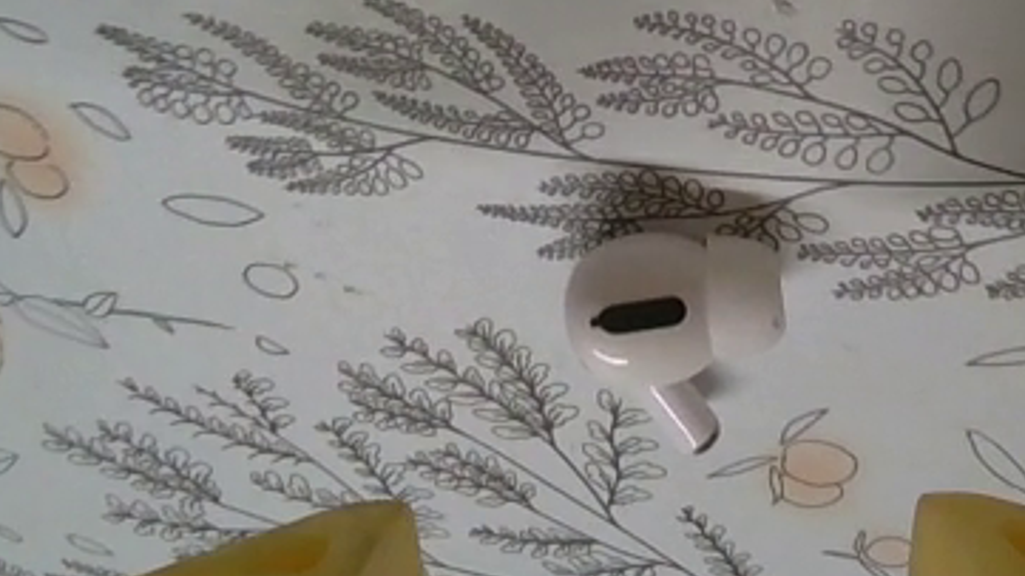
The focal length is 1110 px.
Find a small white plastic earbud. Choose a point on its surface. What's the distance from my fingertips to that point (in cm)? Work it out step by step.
Where the fingertips would meet: pixel (666, 546), depth ≈ 9.3 cm
Small white plastic earbud: pixel (660, 307), depth ≈ 10.7 cm
Ahead = object depth - fingertip depth = 10.7 - 9.3 = 1.4 cm
Right of the fingertips ≈ 0.0 cm
Down from the fingertips ≈ -1.8 cm
Distance = √(ahead² + right² + down²) = √(1.4² + 0.0² + (-1.8)²) = 2.3 cm
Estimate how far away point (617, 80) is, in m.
0.106
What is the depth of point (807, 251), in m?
0.116
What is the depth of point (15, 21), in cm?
11.1
